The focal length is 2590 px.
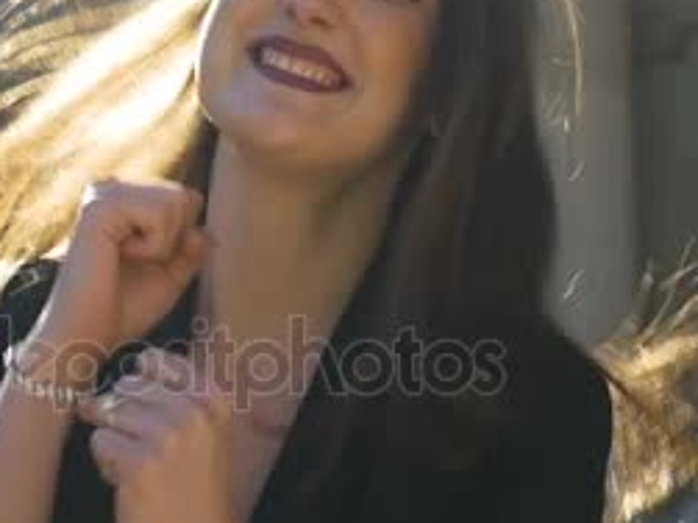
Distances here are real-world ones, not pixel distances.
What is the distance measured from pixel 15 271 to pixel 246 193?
352 mm

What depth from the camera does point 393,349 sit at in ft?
8.85

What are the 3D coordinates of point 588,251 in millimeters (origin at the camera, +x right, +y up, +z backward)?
(1800, 75, -19593)

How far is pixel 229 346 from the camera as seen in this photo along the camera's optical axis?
112 inches

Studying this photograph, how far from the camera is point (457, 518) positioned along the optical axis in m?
2.58

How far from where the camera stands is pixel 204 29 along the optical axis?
9.60ft

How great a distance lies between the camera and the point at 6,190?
3.30m

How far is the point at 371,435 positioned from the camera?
2.66 m

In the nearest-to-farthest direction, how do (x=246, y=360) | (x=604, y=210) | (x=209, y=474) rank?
(x=209, y=474)
(x=246, y=360)
(x=604, y=210)

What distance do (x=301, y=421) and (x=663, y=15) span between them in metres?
20.8

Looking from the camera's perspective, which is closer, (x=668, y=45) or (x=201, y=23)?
(x=201, y=23)

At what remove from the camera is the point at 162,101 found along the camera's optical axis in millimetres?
3203

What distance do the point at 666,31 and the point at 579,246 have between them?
4.28 m

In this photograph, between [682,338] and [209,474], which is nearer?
[209,474]

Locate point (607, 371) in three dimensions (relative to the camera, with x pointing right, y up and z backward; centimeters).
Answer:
(28, -12, -286)

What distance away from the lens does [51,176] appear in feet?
10.8

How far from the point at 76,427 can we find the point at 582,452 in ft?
1.79

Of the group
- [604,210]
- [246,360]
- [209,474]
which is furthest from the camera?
[604,210]

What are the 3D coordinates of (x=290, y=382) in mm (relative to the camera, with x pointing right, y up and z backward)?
(-63, -130, -2782)

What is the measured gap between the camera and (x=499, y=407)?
2.57m

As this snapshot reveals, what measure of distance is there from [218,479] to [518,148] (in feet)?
2.06

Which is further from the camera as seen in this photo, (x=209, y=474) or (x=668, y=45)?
(x=668, y=45)

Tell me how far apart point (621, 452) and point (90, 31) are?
1.37 metres
